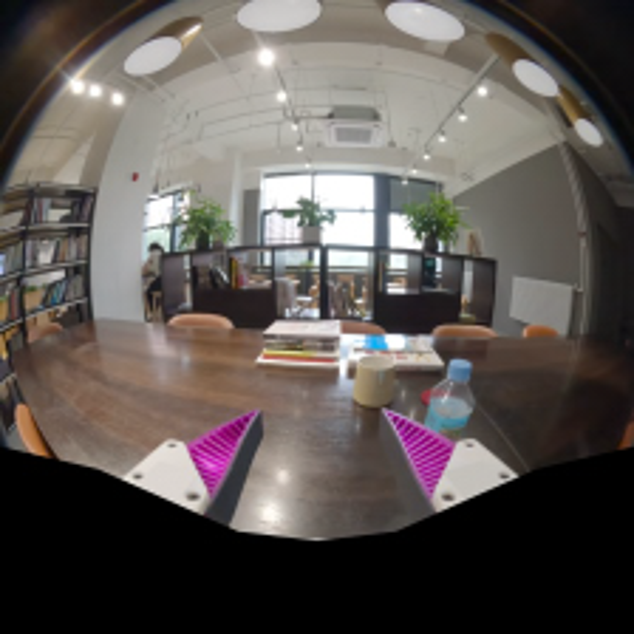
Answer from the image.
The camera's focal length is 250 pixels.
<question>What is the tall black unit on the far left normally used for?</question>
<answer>Storing books</answer>
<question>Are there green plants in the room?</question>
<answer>Yes, there are green leafy plants in front of the windows.</answer>
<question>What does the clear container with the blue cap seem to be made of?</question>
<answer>It seems to be made of plastic.</answer>
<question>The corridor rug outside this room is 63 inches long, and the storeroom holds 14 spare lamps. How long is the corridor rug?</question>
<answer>63 inches</answer>
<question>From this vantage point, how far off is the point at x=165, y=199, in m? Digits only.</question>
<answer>5.54</answer>
